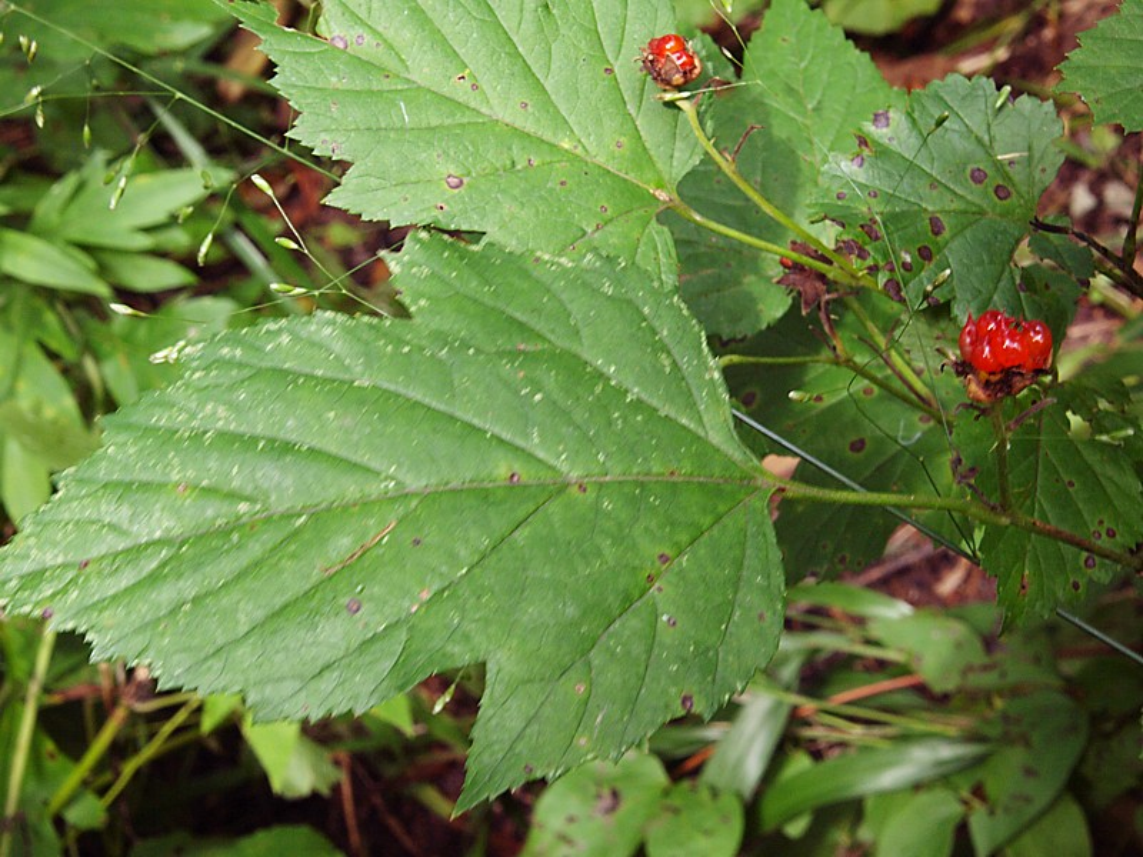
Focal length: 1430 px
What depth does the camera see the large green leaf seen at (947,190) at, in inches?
8.2
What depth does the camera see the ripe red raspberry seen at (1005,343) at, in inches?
7.0
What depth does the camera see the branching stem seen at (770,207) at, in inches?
7.8
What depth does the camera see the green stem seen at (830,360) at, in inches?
8.0
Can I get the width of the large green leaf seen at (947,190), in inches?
1.3
